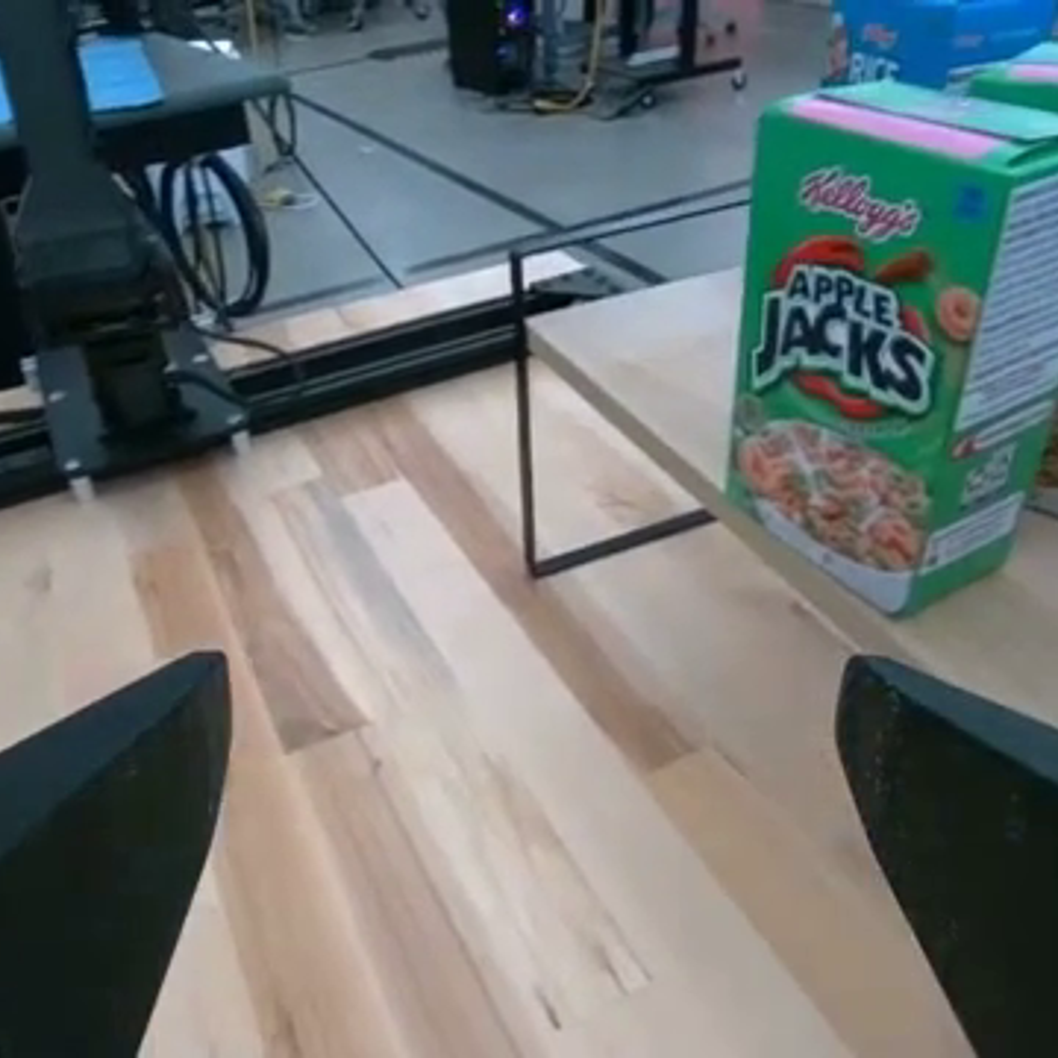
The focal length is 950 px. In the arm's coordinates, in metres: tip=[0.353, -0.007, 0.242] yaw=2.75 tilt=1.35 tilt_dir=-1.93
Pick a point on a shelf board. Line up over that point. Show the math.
Shelf board: pixel (677, 365)
Spot straight below the gripper: below the image
Gap right in the image ≈ 0.069 m
Gap up in the image ≈ 0.284 m
Image right, in the arm's axes = (cos(yaw), sin(yaw)) = (cos(2.75), sin(2.75)) = (-0.924, 0.382)
Image up, in the arm's axes = (-sin(yaw), cos(yaw)) = (-0.382, -0.924)
Move = gap right · image right + gap up · image up = 0.069 · (-0.924, 0.382) + 0.284 · (-0.382, -0.924) = (-0.172, -0.236) m
Target = tip + move = (0.353, -0.007) + (-0.172, -0.236) = (0.181, -0.243) m
Distance to move = √((-0.172)² + (-0.236)²) = 0.292 m
Lined up already (within 0.02 m)? 0.292 ≥ 0.02, so no
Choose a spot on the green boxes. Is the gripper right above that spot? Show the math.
Green boxes: pixel (912, 339)
Spot straight below the gripper: below the image
Gap right in the image ≈ 0.094 m
Gap up in the image ≈ 0.130 m
Image right, in the arm's axes = (cos(yaw), sin(yaw)) = (cos(2.75), sin(2.75)) = (-0.924, 0.382)
Image up, in the arm's axes = (-sin(yaw), cos(yaw)) = (-0.382, -0.924)
Move = gap right · image right + gap up · image up = 0.094 · (-0.924, 0.382) + 0.130 · (-0.382, -0.924) = (-0.137, -0.084) m
Target = tip + move = (0.353, -0.007) + (-0.137, -0.084) = (0.216, -0.091) m
Distance to move = √((-0.137)² + (-0.084)²) = 0.161 m
Lined up (within 0.02 m)? 0.161 ≥ 0.02, so no
